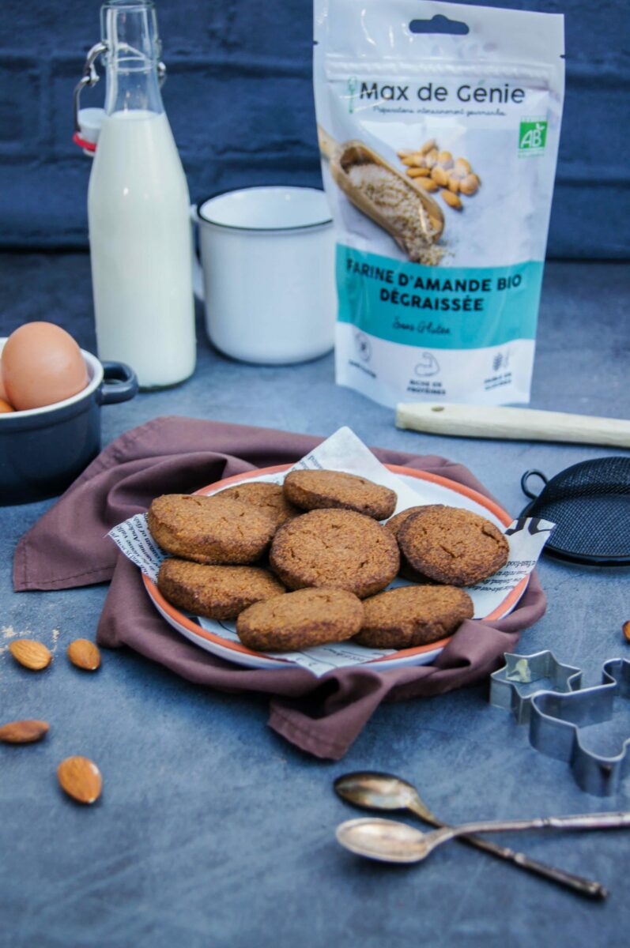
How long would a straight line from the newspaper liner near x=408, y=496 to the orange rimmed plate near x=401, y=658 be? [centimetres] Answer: 14.8 cm
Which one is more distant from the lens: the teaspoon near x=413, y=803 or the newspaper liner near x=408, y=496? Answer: The newspaper liner
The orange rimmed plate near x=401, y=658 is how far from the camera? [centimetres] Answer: 68.5 cm
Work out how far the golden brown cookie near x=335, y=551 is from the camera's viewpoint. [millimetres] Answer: 727 mm
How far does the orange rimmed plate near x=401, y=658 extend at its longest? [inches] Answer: 6.2 in
